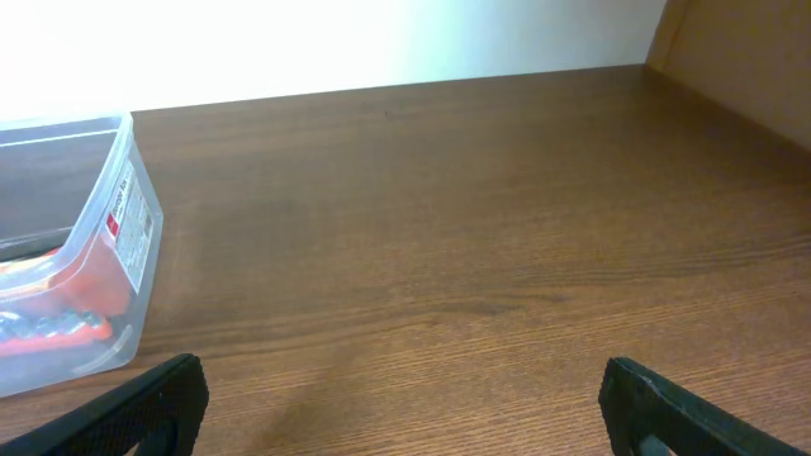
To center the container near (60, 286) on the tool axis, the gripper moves 17.8 cm left and 4.5 cm down.
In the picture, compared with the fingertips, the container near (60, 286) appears higher.
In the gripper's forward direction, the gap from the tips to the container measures 10.6 cm.
